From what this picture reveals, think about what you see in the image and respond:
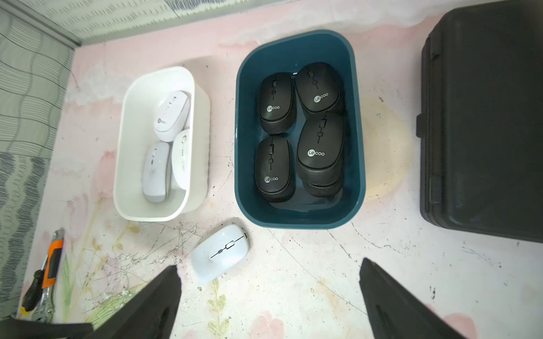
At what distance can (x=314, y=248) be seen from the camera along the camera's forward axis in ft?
0.92

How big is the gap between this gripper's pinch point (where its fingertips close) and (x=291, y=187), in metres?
0.19

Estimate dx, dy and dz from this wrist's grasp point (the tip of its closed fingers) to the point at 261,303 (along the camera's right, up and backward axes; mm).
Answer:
(-11, -148, -198)

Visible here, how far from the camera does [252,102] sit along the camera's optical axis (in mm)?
313

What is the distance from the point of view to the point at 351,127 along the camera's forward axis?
0.25m

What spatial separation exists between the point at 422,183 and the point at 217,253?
0.30 meters

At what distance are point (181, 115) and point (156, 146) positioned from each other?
78 mm

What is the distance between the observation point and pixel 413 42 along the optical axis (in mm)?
278

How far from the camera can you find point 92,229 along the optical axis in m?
0.43

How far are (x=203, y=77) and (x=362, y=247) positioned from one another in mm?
404

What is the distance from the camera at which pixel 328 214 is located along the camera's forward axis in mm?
264

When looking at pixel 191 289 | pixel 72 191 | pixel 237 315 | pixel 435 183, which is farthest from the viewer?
pixel 72 191

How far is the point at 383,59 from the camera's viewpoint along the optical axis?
0.29 meters

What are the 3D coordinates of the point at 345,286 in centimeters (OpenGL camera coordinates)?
(10.6, -15.4, -26.2)

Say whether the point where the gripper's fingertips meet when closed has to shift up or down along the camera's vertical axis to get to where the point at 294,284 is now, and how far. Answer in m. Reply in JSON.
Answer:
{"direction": "down", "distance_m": 0.113}

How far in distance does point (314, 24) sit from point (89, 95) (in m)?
0.58

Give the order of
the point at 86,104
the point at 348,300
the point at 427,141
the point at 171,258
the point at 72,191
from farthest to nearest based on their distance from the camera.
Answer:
the point at 86,104
the point at 72,191
the point at 171,258
the point at 348,300
the point at 427,141

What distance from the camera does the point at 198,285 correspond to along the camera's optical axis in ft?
1.09

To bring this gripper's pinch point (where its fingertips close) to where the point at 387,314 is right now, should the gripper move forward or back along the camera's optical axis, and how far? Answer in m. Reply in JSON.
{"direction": "back", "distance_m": 0.019}

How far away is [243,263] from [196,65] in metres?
0.38

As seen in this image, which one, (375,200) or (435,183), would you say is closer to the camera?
(435,183)

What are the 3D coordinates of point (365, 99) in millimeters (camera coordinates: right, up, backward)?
(147, 94, -288)

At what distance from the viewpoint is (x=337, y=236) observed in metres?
0.27

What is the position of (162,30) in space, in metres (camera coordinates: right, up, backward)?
(-0.251, 0.301, -0.452)

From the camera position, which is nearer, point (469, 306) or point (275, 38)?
point (469, 306)

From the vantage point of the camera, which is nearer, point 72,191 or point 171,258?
point 171,258

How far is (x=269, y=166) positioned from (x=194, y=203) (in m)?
0.14
